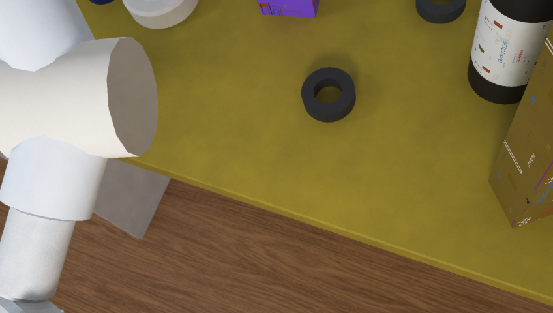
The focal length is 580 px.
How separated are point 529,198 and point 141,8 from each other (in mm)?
498

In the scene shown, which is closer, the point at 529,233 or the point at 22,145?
the point at 22,145

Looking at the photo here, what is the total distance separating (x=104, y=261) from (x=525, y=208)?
132.9 cm

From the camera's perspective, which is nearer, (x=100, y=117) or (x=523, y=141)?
(x=100, y=117)

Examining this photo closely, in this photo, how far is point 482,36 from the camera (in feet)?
1.801

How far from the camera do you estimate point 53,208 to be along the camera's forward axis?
34.3 centimetres

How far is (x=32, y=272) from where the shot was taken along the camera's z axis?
35.1 cm

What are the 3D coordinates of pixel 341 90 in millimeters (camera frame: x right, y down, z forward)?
(74, -76, 661)

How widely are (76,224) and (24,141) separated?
1.415 metres

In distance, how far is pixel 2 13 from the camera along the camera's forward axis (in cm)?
32.9

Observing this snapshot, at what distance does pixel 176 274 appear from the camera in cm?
156.0

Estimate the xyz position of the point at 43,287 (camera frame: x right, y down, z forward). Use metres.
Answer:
(-0.144, 0.081, 0.357)

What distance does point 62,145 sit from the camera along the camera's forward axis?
0.340 metres

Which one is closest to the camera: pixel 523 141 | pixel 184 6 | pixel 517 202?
pixel 523 141

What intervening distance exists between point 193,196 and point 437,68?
3.574 feet

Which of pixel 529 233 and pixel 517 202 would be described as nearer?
pixel 517 202

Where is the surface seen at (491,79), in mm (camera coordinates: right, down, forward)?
(218, -78, 587)

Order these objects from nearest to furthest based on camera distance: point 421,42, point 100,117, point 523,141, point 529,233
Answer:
point 100,117
point 523,141
point 529,233
point 421,42

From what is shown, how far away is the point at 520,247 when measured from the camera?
0.563m

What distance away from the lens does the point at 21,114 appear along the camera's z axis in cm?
33.4

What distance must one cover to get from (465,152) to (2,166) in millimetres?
1589

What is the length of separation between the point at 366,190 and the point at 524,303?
95.0 cm

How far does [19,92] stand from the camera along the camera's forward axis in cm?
33.3
